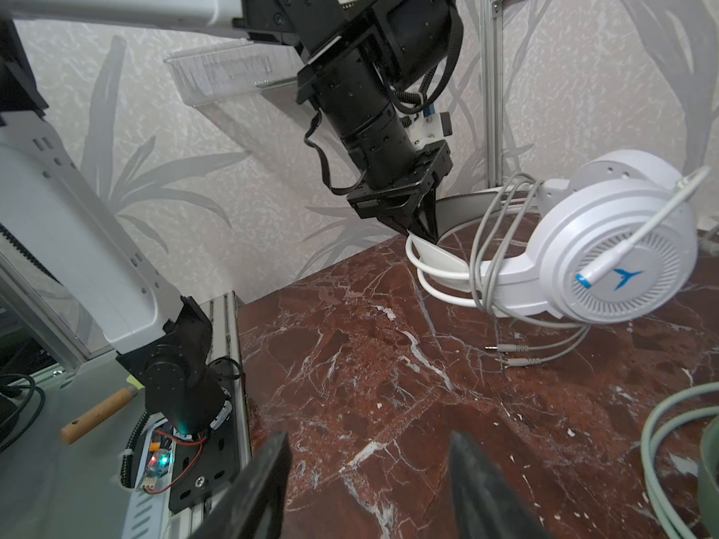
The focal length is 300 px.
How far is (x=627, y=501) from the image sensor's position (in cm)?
23.1

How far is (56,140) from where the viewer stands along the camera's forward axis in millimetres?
260

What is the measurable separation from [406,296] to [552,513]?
1.028ft

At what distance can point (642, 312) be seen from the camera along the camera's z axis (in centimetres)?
19.5

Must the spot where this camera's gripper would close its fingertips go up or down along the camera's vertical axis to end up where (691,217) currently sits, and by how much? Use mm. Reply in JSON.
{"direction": "up", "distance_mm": 79}

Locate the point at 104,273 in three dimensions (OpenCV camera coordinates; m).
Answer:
(-0.228, 0.004, 0.277)

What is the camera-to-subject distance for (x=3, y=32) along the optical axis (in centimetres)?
23.3

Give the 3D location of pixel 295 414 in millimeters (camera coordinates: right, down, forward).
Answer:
(-79, 168, 375)

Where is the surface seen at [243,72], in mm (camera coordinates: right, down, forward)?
(-205, -330, 548)

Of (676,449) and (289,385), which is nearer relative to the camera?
(676,449)

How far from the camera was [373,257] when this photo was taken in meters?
0.65

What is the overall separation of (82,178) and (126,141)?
321mm

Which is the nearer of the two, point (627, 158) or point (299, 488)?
point (627, 158)

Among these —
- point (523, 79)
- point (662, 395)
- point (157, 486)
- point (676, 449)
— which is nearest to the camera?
point (676, 449)

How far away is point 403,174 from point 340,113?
7.6cm

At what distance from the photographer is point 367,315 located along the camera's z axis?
49.3 cm

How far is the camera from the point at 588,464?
0.843 ft

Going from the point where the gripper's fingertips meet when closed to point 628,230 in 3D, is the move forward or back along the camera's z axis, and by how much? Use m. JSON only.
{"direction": "forward", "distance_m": 0.074}

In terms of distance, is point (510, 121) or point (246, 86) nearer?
point (246, 86)

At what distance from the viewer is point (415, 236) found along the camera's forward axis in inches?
12.20

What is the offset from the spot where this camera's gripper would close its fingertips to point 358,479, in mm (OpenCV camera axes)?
(-1, 141, 201)

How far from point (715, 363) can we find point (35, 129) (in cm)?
64.3

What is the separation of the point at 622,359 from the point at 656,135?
41.0cm

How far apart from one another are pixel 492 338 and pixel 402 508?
0.22m

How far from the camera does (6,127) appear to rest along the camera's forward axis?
22.2 centimetres

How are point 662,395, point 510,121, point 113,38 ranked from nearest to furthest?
point 662,395 → point 113,38 → point 510,121

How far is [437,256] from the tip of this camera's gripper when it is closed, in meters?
0.20
